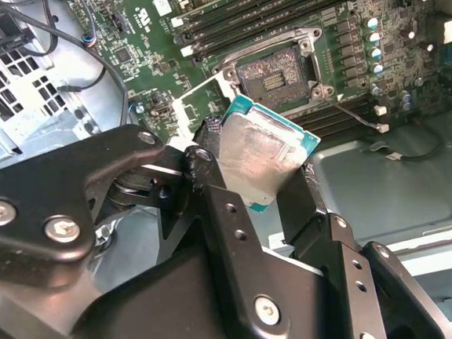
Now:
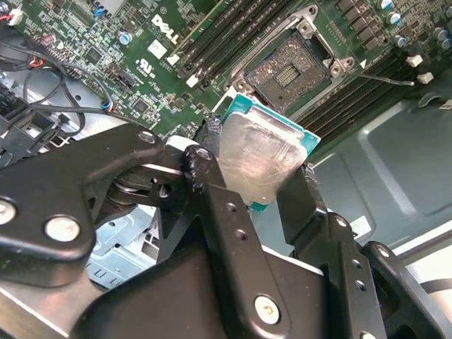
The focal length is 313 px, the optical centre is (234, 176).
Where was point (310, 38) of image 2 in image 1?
[305, 56]
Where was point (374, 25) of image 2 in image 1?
[360, 68]
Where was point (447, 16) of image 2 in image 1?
[414, 84]
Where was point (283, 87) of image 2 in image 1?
[266, 90]
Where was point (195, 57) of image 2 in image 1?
[197, 29]
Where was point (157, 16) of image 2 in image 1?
out of view
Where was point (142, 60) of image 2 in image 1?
[142, 10]
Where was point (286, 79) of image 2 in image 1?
[272, 84]
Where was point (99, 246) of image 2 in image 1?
hidden
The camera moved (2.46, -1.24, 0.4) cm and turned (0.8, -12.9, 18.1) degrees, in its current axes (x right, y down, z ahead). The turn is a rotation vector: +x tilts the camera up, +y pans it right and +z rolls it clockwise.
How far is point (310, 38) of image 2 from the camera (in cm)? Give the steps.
In image 1: (305, 56)
Lens distortion: small
With the camera's turn undone = (305, 56) rotated by (-0.8, 12.9, -18.1) degrees = (338, 25)
Shift in x = 338 - 310 = 28 px
Pixels from centre = 338 - 234 = 104 px
Depth = (focal length * move right - pixels from centre * move ahead) / shift = (313 * 2.46 - 104 * 0.4) / 28 = (769.98 - 41.6) / 28 = 728.38 / 28 = 26.0 cm
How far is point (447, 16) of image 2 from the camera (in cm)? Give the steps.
In image 1: (414, 84)
Lens distortion: small
With the camera's turn undone = (414, 84) rotated by (-0.8, 12.9, -18.1) degrees = (474, 3)
Shift in x = 474 - 447 = 27 px
Pixels from centre = 474 - 234 = 240 px
Depth = (focal length * move right - pixels from centre * move ahead) / shift = (313 * 2.46 - 240 * 0.4) / 27 = (769.98 - 96) / 27 = 673.98 / 27 = 25.0 cm
